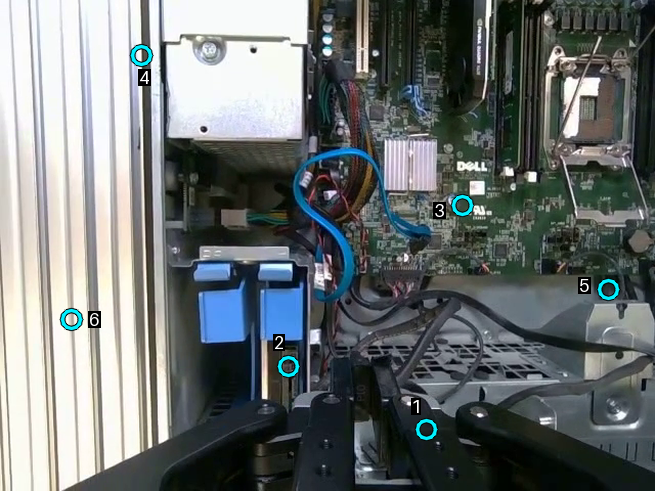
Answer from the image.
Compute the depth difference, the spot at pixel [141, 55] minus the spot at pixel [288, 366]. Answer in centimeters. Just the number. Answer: 13
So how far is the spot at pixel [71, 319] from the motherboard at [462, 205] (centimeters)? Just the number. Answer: 35
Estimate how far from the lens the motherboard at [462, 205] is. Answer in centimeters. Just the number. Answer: 34
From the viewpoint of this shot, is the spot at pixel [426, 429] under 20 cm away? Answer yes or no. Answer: yes
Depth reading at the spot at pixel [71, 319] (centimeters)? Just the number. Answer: 34
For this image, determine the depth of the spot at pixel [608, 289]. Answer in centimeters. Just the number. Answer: 37
